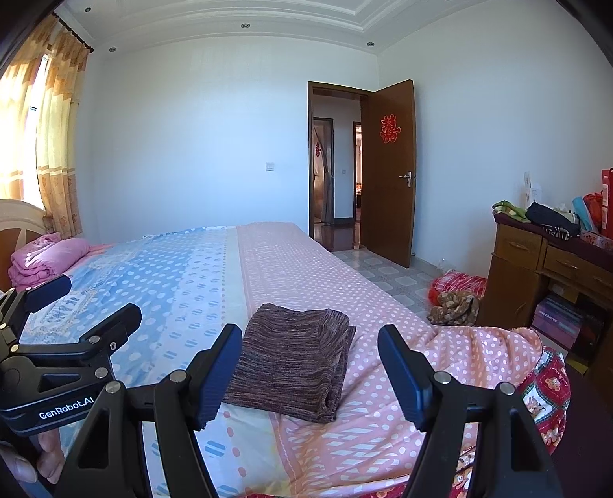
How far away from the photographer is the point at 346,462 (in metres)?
0.20

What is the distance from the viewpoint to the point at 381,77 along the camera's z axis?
239.4cm

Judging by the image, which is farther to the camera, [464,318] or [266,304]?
[464,318]

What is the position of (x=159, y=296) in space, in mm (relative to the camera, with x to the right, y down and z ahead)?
(-460, 140, 646)

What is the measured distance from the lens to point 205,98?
204.3 centimetres

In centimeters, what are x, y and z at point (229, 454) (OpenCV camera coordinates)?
(-10.8, 28.1, 23.2)

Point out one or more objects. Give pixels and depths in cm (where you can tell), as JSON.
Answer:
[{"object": "wooden desk", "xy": [549, 260]}, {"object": "door", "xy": [389, 170], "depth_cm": 247.8}]

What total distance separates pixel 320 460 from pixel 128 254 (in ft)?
4.35

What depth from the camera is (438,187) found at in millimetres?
1966

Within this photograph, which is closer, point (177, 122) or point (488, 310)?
point (488, 310)

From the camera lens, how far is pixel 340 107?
157.72 inches

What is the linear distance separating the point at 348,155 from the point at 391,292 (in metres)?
3.21

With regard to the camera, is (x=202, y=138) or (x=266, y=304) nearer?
(x=266, y=304)

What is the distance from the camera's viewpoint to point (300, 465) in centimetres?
21.6

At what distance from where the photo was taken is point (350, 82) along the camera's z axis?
2433 mm

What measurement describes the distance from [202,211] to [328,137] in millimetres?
2816

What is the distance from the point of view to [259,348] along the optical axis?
1.309ft

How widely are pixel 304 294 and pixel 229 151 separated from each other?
214.1 cm
